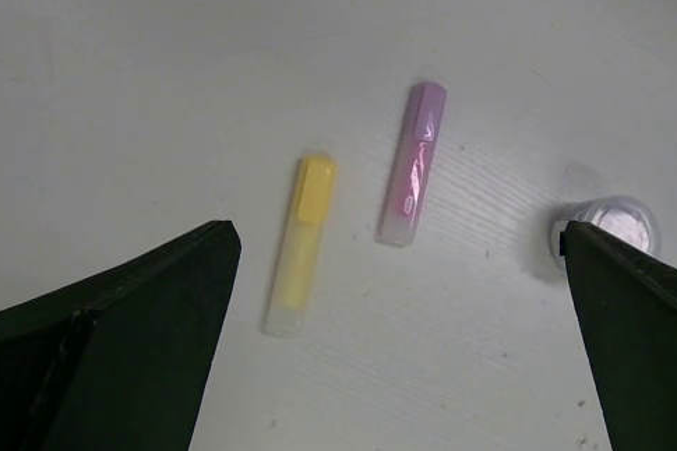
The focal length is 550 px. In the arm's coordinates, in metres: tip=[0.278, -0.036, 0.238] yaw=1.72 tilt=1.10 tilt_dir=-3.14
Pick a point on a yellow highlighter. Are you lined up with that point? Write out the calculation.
Yellow highlighter: pixel (302, 240)
Going straight down, the gripper lands at: (322, 260)
Gap right in the image ≈ -0.014 m
Gap up in the image ≈ 0.011 m
Image right, in the arm's axes = (cos(yaw), sin(yaw)) = (cos(1.72), sin(1.72)) = (-0.149, 0.989)
Image up, in the arm's axes = (-sin(yaw), cos(yaw)) = (-0.989, -0.149)
Move = gap right × image right + gap up × image up = -0.014 × (-0.149, 0.989) + 0.011 × (-0.989, -0.149) = (-0.009, -0.015) m
Goal = tip + move = (0.278, -0.036) + (-0.009, -0.015) = (0.269, -0.051) m
Distance to move = √((-0.009)² + (-0.015)²) = 0.017 m
Lined up (within 0.02 m)? 0.017 < 0.02, so yes
